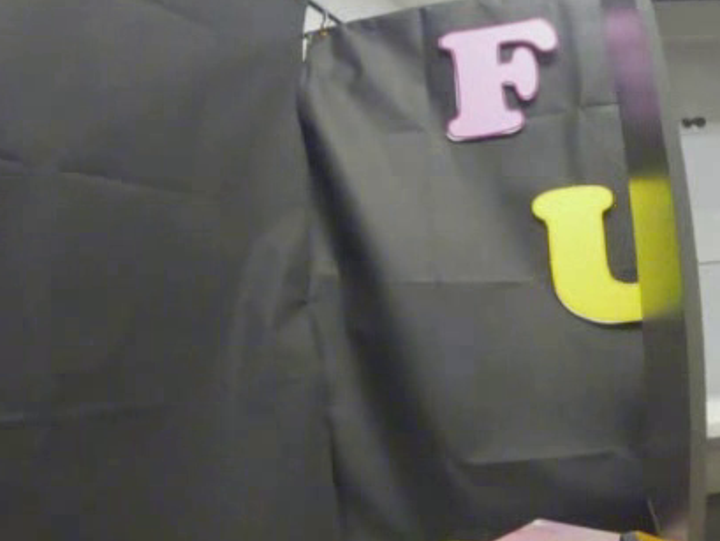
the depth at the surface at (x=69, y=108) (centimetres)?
79.8 cm.
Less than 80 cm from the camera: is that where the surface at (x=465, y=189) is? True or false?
false
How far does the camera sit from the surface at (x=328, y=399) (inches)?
Its depth is about 47.1 in.
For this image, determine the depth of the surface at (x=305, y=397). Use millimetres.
Roughly 1168 mm.
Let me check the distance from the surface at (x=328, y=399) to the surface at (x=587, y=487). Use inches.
It comes to 22.8 in.
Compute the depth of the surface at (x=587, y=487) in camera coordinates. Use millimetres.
Close to 971 mm.
